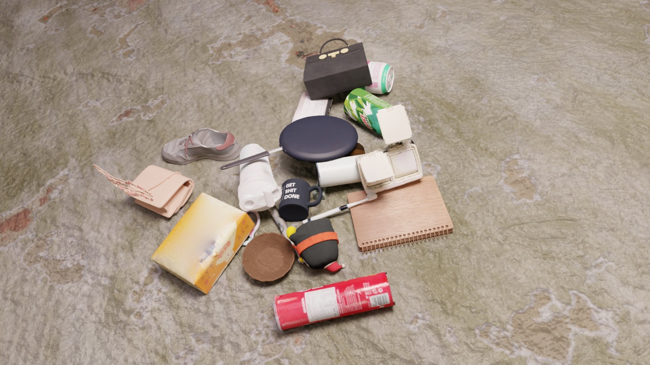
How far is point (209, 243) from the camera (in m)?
1.024
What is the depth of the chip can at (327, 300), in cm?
92.9
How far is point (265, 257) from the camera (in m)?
1.021
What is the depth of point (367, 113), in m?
1.211
